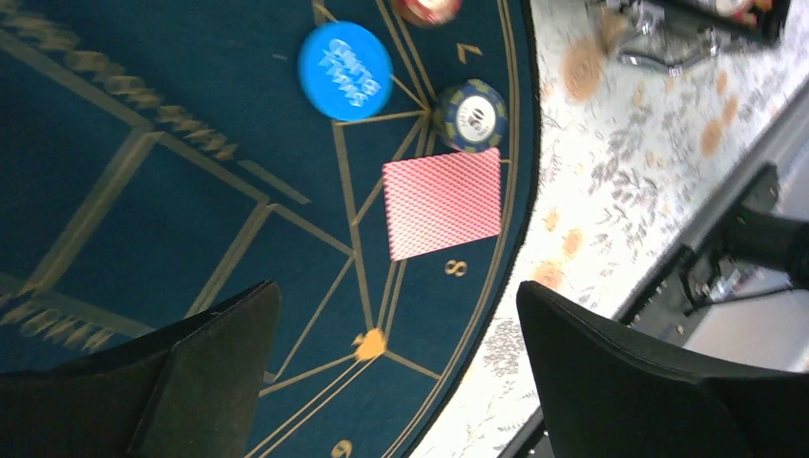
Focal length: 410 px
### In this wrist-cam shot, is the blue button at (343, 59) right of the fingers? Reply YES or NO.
NO

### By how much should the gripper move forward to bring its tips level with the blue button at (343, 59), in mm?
about 127mm

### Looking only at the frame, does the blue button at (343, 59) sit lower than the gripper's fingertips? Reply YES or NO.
NO

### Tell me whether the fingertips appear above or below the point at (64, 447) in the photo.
above

